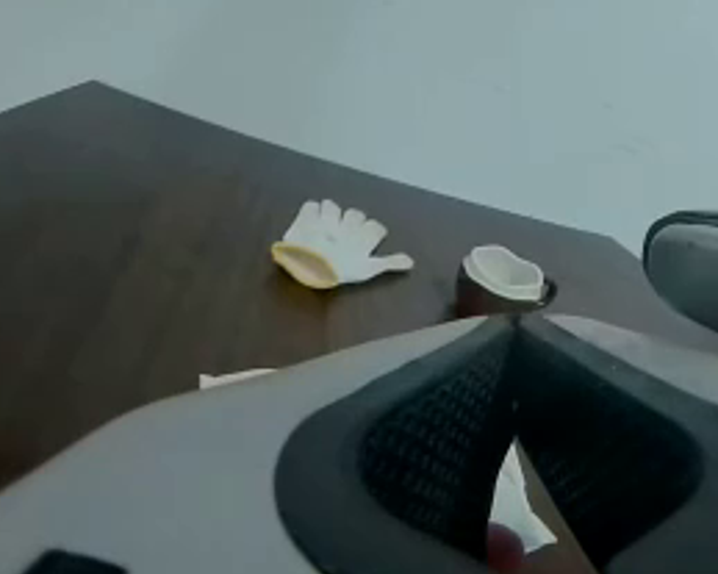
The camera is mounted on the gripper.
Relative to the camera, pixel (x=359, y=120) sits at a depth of 81.5 cm.
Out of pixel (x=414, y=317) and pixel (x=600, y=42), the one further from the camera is pixel (x=600, y=42).
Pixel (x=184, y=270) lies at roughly 44.2 cm from the camera.
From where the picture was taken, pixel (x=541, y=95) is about 80.5 cm away.
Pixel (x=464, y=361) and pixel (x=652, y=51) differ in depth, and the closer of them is pixel (x=464, y=361).
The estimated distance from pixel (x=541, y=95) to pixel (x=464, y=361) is 90.8 cm.
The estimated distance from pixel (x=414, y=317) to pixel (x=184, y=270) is 24.1 cm.
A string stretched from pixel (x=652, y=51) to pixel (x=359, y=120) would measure 77.1 cm.
